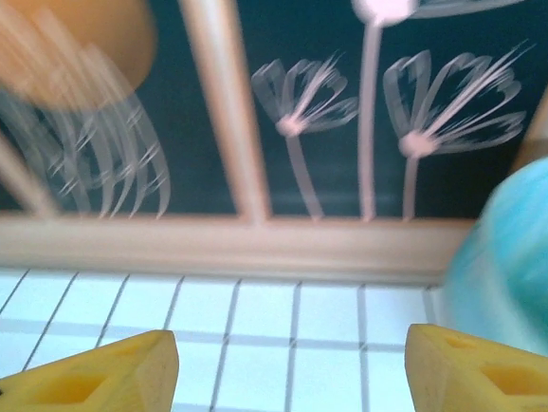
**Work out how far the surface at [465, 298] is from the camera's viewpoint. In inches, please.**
It's about 10.6 inches away.

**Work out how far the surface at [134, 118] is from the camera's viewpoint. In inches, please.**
It's about 17.9 inches away.

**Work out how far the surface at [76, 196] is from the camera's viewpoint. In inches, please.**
It's about 22.7 inches away.

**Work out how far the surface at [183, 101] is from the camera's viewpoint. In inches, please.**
It's about 16.9 inches away.

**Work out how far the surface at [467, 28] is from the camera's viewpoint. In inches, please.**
It's about 13.1 inches away.

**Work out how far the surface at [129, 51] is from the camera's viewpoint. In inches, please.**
It's about 15.4 inches away.

